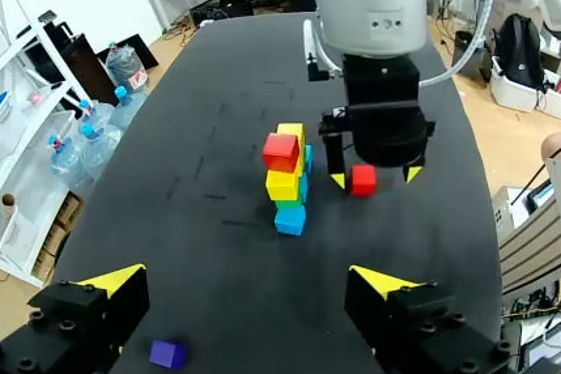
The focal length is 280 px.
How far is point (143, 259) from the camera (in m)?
0.367
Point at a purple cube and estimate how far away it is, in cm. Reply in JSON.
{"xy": [168, 353], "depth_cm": 25.3}
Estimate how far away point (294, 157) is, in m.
0.278
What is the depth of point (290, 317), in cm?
28.0
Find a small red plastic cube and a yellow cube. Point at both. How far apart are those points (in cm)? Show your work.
Small red plastic cube: at (280, 153), depth ~ 27.1 cm
Yellow cube: at (283, 183), depth ~ 28.5 cm
Offset in the image plane ~ 3.1 cm
Depth offset = 28.5 - 27.1 = 1.4 cm
Straight-line distance = sqrt(offset in the image plane**2 + depth offset**2) = sqrt(3.1**2 + 1.4**2) = 3.4 cm
